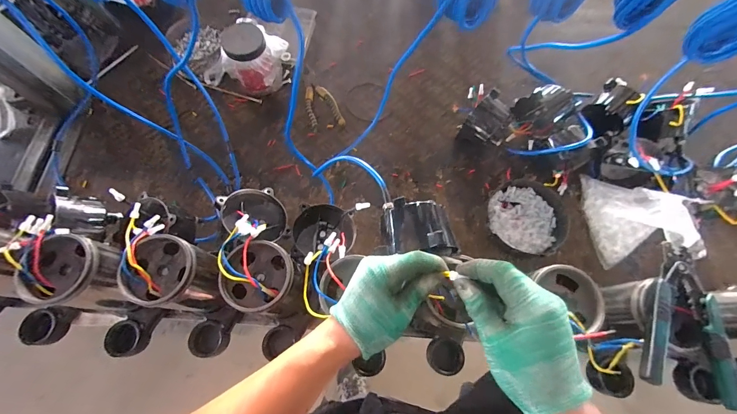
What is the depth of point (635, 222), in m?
0.519
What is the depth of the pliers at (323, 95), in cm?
71.1
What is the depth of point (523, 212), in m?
0.581
